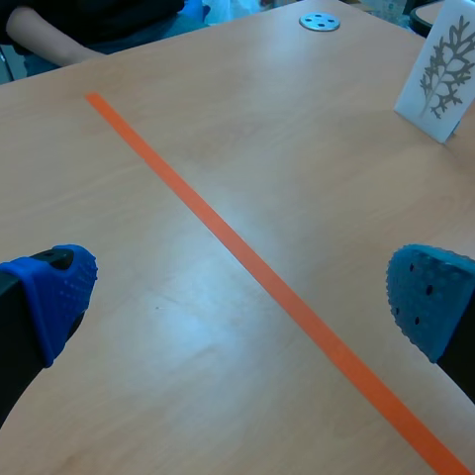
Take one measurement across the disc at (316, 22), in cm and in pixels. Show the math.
Real size ~ 7.8 cm
Edges: (299, 22), (339, 22)
Size in pixels = 339 - 299 = 40 px
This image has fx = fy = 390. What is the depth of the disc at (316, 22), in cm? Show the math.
Distance = focal length * real size / size in pixels = 390 * 7.8 / 40 = 76.0 cm
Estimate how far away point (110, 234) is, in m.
0.395
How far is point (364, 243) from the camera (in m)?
0.396
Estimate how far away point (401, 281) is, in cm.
10.5
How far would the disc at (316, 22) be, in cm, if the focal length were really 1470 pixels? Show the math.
Distance = focal length * real size / size in pixels = 1470 * 7.8 / 40 = 286.6 cm
